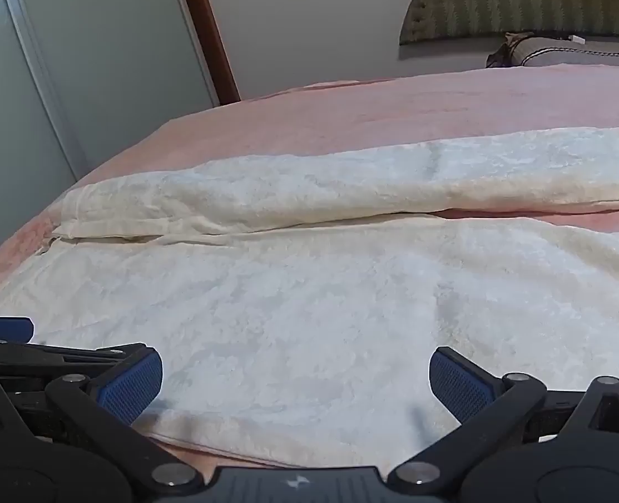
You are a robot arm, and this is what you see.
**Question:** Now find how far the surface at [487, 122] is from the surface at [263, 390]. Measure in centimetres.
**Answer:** 44.3

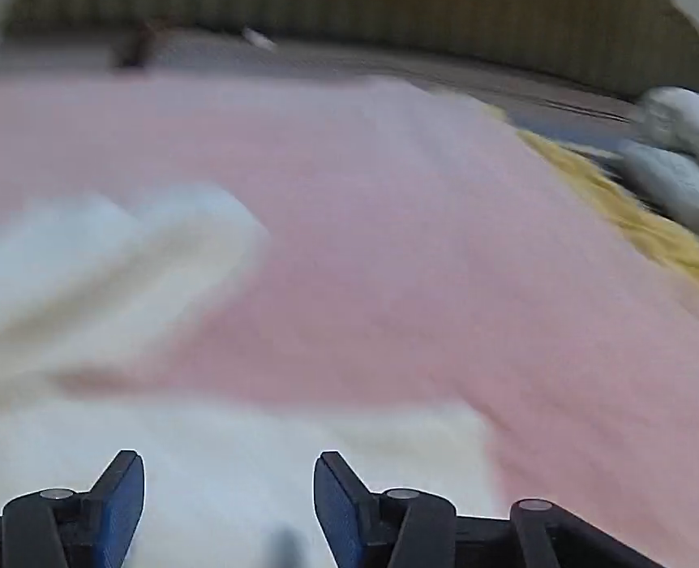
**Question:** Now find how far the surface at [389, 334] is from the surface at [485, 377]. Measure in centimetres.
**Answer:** 5.1

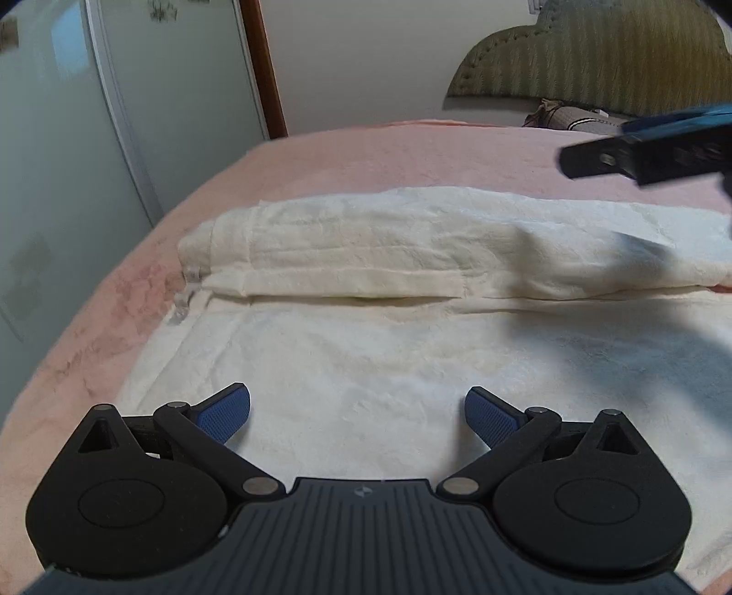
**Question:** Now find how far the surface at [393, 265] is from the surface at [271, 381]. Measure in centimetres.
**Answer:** 9.6

